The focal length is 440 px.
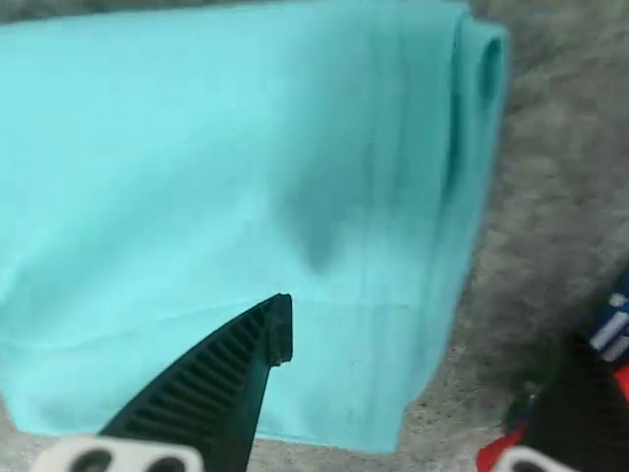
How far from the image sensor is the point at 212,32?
0.398 feet

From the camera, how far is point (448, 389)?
0.656 feet

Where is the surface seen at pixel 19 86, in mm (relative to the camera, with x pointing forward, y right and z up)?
(128, -88, 43)

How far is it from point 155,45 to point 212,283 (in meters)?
0.079

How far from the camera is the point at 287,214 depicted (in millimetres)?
145

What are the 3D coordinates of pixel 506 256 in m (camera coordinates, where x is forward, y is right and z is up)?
(0.161, 0.066, -0.007)

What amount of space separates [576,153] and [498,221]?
3.1cm

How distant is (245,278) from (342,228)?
0.040 metres

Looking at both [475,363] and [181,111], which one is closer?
[181,111]

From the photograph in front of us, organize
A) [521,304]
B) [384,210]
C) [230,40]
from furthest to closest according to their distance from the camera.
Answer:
[521,304] → [384,210] → [230,40]

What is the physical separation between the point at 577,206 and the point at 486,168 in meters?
0.036

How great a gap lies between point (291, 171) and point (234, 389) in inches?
2.72

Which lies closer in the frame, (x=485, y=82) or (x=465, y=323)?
(x=485, y=82)

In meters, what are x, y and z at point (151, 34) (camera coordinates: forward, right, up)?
(0.122, -0.047, 0.055)

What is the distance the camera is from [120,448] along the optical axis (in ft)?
0.233

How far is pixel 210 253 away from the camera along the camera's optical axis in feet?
0.505

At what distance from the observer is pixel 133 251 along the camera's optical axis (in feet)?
0.507

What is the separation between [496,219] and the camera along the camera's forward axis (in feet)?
0.505

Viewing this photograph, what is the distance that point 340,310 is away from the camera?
0.164 m

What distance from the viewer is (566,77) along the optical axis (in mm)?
130

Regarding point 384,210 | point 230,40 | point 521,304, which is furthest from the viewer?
point 521,304

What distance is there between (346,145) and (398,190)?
0.022m

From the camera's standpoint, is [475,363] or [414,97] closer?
[414,97]
